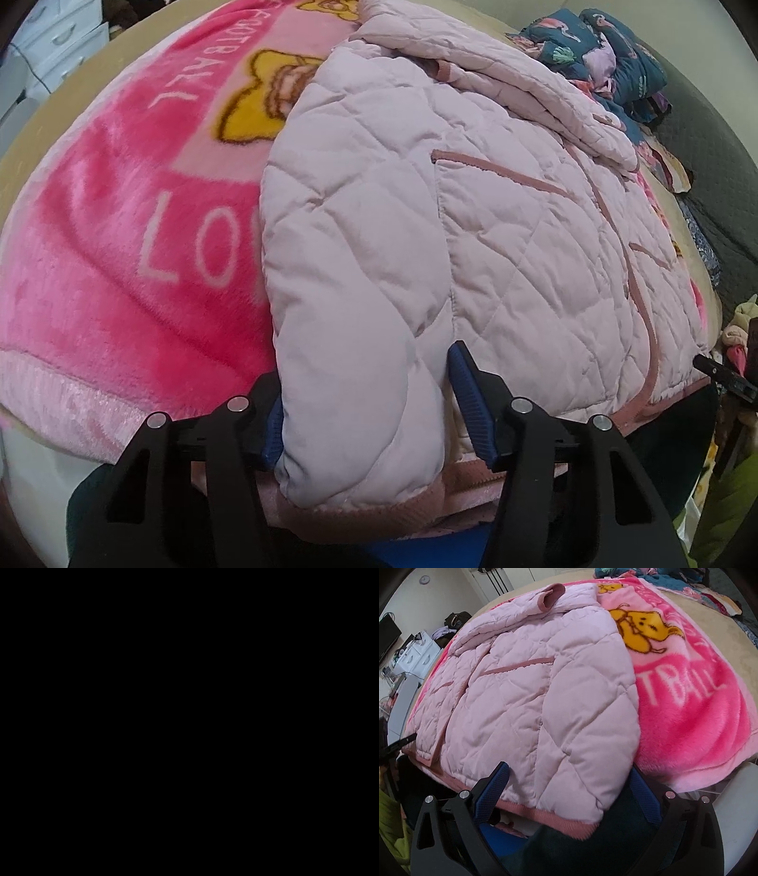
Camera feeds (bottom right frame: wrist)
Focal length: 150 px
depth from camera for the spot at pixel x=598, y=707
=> 11.3 cm
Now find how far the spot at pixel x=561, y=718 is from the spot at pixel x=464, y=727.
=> 13.2 cm
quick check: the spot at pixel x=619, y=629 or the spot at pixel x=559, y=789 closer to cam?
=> The spot at pixel x=559, y=789
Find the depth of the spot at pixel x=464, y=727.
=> 15.4 cm
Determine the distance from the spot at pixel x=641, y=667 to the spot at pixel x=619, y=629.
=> 12.1 cm
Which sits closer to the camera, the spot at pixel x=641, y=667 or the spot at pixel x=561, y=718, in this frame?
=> The spot at pixel x=561, y=718
